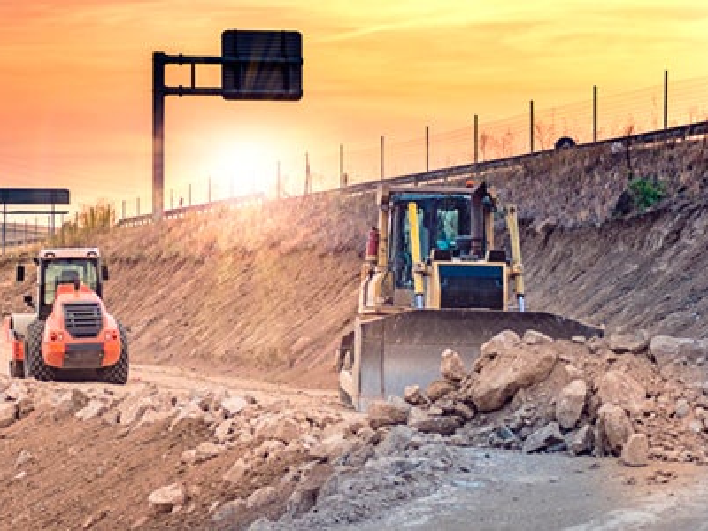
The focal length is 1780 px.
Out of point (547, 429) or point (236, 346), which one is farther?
point (236, 346)

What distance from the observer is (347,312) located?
44994 mm

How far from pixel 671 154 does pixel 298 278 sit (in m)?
15.8

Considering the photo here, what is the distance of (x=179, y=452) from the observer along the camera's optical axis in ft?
68.0

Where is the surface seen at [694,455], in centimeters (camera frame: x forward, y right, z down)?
(1716, 326, 182)

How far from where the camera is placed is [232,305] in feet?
181

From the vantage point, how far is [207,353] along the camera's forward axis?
5072 centimetres

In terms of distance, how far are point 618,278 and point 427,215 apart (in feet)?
35.7

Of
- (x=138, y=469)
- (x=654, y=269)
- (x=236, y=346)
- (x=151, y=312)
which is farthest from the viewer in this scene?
(x=151, y=312)

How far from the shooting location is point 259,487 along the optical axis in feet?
58.5

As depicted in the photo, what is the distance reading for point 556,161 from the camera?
43.1m

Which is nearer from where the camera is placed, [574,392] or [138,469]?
[574,392]

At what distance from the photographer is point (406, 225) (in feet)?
85.2

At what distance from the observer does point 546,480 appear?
16.4 meters

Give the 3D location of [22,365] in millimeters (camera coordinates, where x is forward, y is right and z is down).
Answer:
(34441, -6469, 1951)

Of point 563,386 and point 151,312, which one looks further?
point 151,312

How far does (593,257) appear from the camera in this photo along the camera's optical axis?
37.7 m

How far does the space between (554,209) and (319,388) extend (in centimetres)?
711

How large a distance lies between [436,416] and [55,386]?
1208 cm

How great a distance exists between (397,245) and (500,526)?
11.2 metres

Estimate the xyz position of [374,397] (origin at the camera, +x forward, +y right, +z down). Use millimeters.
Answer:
(23291, 266, 1727)

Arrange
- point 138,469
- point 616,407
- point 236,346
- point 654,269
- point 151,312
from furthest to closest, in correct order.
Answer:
point 151,312 → point 236,346 → point 654,269 → point 138,469 → point 616,407

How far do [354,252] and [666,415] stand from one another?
31.8 metres
